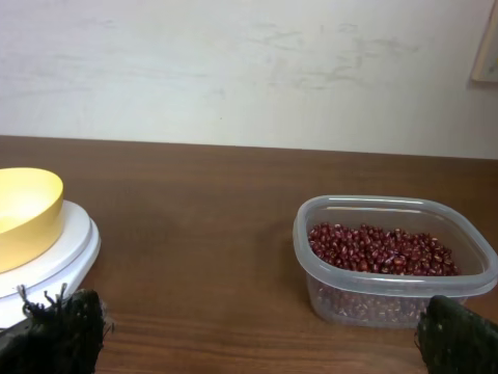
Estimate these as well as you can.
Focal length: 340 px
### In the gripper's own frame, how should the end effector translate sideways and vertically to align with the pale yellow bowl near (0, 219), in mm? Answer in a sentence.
The alignment correction needed for the pale yellow bowl near (0, 219) in the gripper's own frame is 267mm to the left and 97mm down.

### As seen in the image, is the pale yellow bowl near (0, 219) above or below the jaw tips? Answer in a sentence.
The pale yellow bowl near (0, 219) appears above the jaw tips in the image.

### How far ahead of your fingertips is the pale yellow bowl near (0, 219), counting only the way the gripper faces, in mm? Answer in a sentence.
Along the tool axis, the pale yellow bowl sits beyond the tool tip by 216mm.

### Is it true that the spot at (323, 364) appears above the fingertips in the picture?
No.

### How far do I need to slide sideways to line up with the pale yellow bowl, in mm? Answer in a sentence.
Compared with the fingertips, the pale yellow bowl sits off to the side by 267mm to the left.

